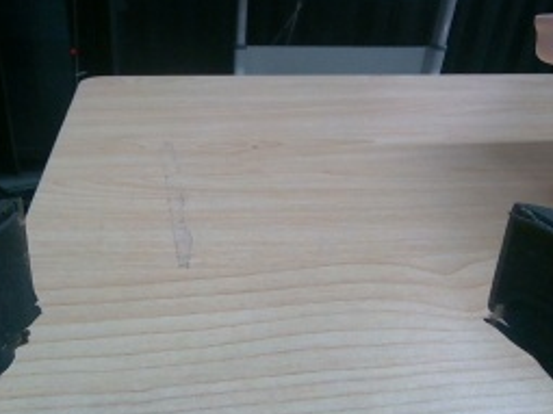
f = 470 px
[request] the spot at pixel [358, 154] or the spot at pixel [243, 311] nearer to camera
A. the spot at pixel [243, 311] B. the spot at pixel [358, 154]
[reply] A
[request] the spot at pixel [24, 402] or the spot at pixel [549, 98] nearer to camera
A. the spot at pixel [549, 98] B. the spot at pixel [24, 402]
[reply] B
[request] the spot at pixel [549, 96] or the spot at pixel [22, 185] nearer to camera
A. the spot at pixel [22, 185] B. the spot at pixel [549, 96]
[reply] B
[request] For this image, determine the depth of the spot at pixel [551, 122].
A. 58 cm B. 28 cm
[reply] A
